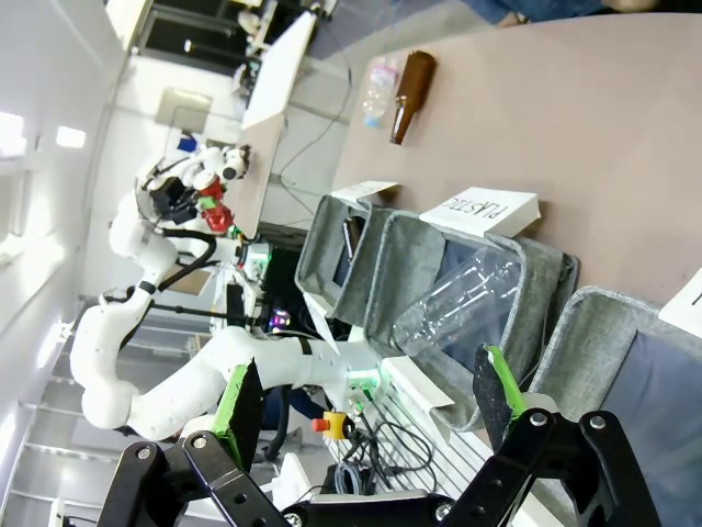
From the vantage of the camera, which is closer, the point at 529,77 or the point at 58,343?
the point at 529,77

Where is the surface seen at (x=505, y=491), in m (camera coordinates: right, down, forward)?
(0.034, 0.049, 0.075)

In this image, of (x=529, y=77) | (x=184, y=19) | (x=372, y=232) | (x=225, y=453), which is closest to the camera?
(x=225, y=453)

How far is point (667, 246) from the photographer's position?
1.027 ft

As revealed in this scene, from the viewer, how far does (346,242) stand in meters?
0.854

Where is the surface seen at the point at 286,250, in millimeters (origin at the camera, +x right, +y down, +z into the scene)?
(-319, -98, 1948)

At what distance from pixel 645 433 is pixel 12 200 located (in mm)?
3705

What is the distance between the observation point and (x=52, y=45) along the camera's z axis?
2.263 metres

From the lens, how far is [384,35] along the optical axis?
8.898ft

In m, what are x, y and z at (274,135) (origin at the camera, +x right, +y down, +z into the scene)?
(-0.365, -0.642, 1.803)

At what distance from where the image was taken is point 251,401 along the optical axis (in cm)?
13.3

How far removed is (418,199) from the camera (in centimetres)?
71.6

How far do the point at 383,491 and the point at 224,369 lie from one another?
478mm

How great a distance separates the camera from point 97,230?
4698 mm

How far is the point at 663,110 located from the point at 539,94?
0.198 m

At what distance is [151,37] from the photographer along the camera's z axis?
14.810 ft

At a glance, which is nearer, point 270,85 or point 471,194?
point 471,194

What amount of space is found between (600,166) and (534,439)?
1.396ft

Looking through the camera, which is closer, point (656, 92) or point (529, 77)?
point (656, 92)

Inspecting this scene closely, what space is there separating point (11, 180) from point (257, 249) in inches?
90.24

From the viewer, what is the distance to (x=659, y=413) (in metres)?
0.286

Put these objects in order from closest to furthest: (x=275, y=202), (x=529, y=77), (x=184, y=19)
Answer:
(x=529, y=77)
(x=275, y=202)
(x=184, y=19)

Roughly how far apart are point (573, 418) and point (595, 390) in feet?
0.126
